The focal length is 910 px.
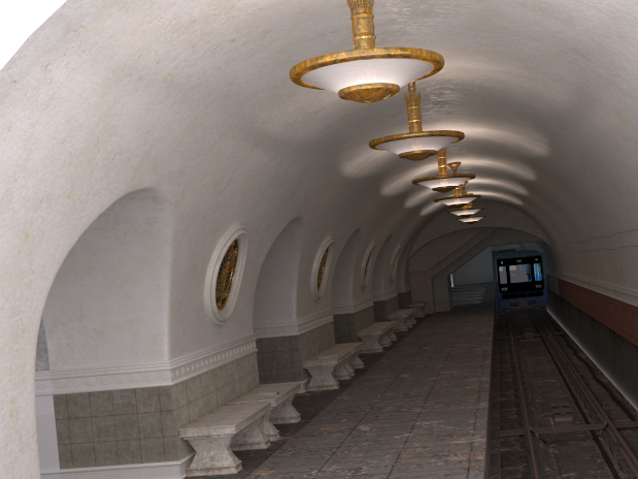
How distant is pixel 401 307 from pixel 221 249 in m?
23.0

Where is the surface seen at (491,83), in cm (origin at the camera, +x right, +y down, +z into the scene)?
(191, -174, 1012)

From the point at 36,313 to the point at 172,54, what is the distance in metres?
2.12

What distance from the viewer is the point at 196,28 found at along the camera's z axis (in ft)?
21.0

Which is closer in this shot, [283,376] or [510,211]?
[283,376]

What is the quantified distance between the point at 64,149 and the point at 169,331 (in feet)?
11.7

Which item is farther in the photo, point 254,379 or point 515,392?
point 515,392

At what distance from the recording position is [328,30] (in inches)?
299

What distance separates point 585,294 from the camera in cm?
2281

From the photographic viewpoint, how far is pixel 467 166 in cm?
2005

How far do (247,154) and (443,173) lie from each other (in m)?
5.22

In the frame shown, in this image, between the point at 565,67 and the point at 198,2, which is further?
the point at 565,67

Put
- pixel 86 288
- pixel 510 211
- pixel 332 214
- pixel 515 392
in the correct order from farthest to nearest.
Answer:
pixel 510 211 > pixel 515 392 > pixel 332 214 > pixel 86 288

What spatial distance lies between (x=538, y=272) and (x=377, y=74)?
33.7 metres

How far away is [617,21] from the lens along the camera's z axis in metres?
6.12

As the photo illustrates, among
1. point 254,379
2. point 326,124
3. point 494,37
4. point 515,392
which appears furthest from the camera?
point 515,392

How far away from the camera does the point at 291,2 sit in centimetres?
669

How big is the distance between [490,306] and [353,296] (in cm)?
1612

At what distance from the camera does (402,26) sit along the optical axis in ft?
25.8

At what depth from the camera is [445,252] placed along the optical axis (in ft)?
112

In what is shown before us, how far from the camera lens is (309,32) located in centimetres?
751

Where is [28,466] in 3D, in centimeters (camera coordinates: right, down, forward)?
(-207, 162, 668)

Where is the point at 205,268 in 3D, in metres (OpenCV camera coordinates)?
(-1.28, 0.34, 10.49)
